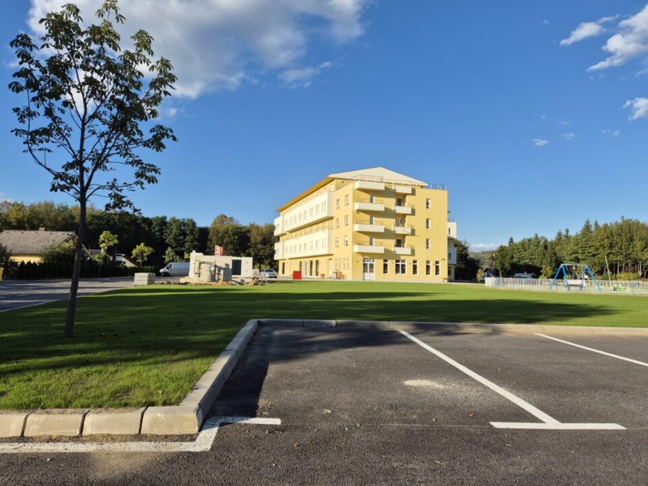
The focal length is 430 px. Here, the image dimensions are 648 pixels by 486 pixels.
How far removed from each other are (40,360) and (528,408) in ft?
19.1

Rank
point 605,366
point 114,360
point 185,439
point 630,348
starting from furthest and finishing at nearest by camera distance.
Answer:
point 630,348 → point 605,366 → point 114,360 → point 185,439

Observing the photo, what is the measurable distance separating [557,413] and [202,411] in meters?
3.53

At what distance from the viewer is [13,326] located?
816 cm

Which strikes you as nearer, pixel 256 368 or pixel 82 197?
pixel 256 368

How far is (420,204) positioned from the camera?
62531 mm

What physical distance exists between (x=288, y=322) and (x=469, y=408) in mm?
6119

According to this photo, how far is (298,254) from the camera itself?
2987 inches

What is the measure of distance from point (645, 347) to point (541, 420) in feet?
19.8

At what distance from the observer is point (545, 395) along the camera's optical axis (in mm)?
5023

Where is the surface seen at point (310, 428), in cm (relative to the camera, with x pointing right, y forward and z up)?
(-12, 382, -165)

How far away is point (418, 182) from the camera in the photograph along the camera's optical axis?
217 ft

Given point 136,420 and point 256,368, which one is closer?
point 136,420

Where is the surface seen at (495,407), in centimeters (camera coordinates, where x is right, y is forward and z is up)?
(181, 454, -173)

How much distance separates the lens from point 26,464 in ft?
10.1

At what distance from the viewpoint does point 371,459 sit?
3.25m

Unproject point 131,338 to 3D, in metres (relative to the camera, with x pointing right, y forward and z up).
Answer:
(-3.17, 7.09, -1.58)

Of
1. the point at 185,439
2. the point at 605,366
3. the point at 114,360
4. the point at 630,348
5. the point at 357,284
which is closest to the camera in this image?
the point at 185,439

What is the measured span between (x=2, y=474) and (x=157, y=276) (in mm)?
54680

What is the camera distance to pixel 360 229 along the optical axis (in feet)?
190

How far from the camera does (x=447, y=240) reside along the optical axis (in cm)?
6334

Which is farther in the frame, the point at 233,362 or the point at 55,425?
the point at 233,362

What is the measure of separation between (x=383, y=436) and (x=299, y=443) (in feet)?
2.42
